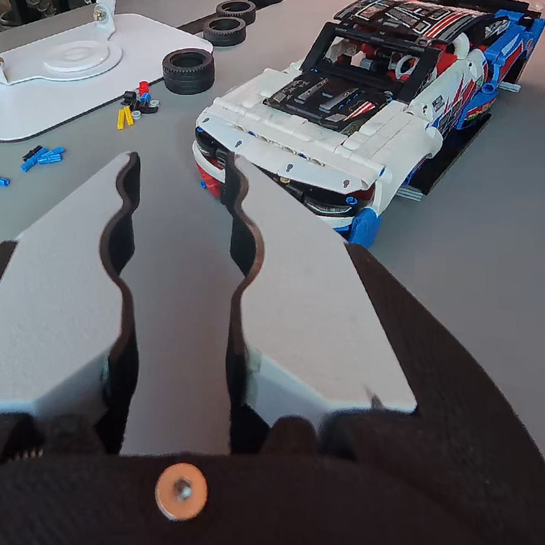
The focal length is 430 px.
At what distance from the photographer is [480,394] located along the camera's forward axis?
0.077 m

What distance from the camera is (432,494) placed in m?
0.065

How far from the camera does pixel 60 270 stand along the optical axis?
8.1 cm

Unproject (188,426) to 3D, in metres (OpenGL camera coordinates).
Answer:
(-0.035, -0.058, -0.177)

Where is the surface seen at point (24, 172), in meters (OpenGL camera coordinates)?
(-0.169, 0.068, -0.258)

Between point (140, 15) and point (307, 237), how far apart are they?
18.03 inches

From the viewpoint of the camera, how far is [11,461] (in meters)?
0.053

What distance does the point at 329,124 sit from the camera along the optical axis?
0.222m

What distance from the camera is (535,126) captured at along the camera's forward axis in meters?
0.321

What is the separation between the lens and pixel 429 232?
0.252 m

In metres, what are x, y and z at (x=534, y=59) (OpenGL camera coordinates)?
(0.211, 0.182, -0.383)

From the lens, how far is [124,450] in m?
0.168

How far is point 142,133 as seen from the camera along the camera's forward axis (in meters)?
0.294
